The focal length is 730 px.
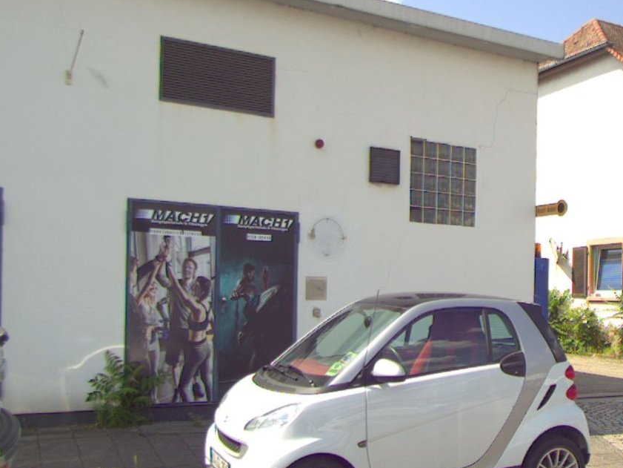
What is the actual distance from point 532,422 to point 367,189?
14.3ft

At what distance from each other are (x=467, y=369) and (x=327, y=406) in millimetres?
1030

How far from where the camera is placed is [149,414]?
7.78m

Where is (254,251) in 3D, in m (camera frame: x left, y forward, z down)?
(0.60, 8.27, 0.19)

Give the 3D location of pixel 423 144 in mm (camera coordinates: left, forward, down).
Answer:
(-1447, 9352, -1093)

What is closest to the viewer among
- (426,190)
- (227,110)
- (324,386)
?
(324,386)

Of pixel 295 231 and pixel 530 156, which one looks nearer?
pixel 295 231

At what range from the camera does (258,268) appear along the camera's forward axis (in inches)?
326

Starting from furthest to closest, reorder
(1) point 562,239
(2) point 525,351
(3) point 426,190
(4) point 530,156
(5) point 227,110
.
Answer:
(1) point 562,239 > (4) point 530,156 > (3) point 426,190 > (5) point 227,110 > (2) point 525,351

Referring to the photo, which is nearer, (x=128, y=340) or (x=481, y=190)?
(x=128, y=340)

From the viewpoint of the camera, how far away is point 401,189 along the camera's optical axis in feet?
29.6

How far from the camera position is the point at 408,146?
9.15 metres

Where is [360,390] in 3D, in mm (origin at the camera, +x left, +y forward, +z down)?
(-319, 4627, 960)

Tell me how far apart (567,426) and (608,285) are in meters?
14.7

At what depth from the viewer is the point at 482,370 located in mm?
4934

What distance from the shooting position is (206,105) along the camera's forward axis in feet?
27.1

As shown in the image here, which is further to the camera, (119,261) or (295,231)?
(295,231)

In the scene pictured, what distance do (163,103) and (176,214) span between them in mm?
1112

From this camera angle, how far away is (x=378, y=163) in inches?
352

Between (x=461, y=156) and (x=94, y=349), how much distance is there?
16.1 ft

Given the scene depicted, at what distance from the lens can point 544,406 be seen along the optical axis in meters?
5.10

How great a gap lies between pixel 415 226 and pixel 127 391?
3814 millimetres

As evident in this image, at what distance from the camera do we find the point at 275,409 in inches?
178
